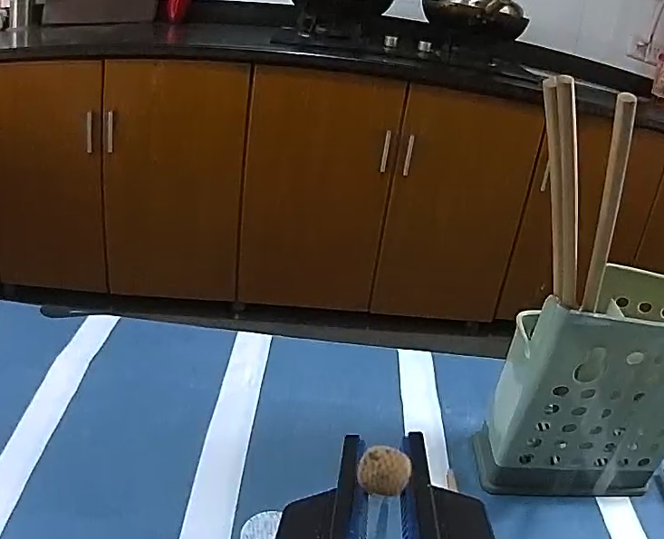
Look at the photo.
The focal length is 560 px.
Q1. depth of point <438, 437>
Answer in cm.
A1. 36.3 centimetres.

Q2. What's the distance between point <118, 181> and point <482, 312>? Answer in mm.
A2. 1082 millimetres.

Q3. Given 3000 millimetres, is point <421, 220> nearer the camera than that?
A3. Yes.

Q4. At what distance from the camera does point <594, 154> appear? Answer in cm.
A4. 136.6 centimetres.

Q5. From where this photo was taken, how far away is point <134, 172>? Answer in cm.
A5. 135.5 centimetres.

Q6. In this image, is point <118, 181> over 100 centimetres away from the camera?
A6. Yes.

